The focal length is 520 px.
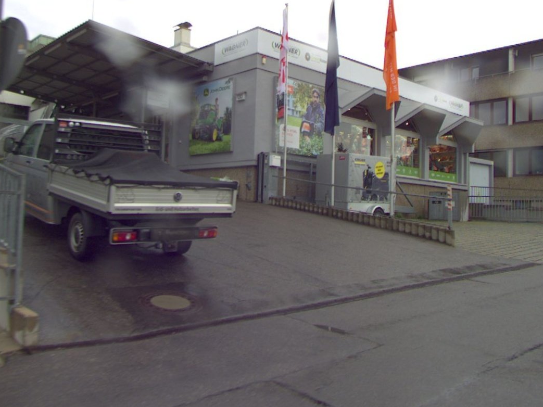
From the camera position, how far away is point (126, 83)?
871 inches

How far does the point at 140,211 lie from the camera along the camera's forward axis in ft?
21.2

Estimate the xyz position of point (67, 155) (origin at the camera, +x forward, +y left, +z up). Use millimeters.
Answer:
(7838, 3196, 716)

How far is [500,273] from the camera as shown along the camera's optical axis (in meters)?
8.97

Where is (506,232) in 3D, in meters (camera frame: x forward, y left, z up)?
(16.52, -7.16, -0.83)

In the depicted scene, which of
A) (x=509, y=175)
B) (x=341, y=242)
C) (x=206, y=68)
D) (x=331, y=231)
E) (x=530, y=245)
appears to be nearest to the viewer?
(x=341, y=242)

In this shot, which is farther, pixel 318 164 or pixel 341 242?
pixel 318 164

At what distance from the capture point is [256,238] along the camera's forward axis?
10.1 metres

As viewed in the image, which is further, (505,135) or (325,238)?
(505,135)

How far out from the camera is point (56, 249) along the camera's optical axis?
747 centimetres

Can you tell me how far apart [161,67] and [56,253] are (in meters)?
13.9

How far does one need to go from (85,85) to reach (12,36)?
19.8 metres

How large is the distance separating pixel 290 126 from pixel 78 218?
38.5 ft

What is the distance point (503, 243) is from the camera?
43.5 ft

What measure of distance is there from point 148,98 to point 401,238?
1165cm

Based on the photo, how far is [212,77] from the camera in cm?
1881

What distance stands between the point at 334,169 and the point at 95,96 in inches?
463

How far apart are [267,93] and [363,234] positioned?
23.6 feet

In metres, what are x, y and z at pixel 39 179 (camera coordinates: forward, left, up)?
(8.10, 3.77, 0.36)

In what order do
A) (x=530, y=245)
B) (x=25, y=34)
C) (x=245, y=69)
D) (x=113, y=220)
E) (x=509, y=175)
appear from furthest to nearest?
(x=509, y=175), (x=245, y=69), (x=530, y=245), (x=113, y=220), (x=25, y=34)

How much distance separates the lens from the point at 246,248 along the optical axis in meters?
9.13

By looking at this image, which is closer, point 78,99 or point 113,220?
point 113,220

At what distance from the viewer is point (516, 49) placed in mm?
34069
